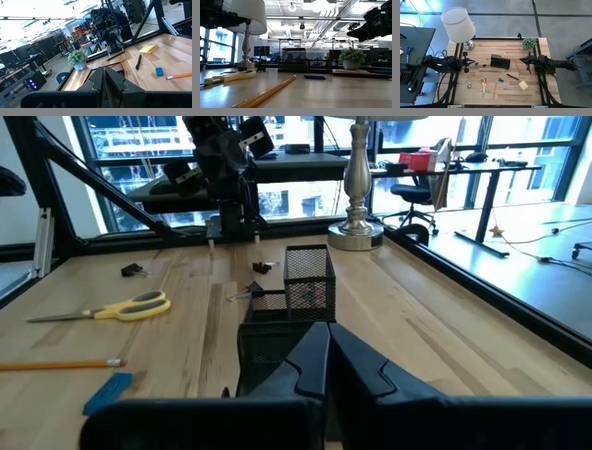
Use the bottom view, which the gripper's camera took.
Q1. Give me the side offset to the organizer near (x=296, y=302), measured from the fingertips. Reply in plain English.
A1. Around 1.7cm to the left.

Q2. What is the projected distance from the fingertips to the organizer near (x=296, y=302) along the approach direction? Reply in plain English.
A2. That'd be 20.2cm.

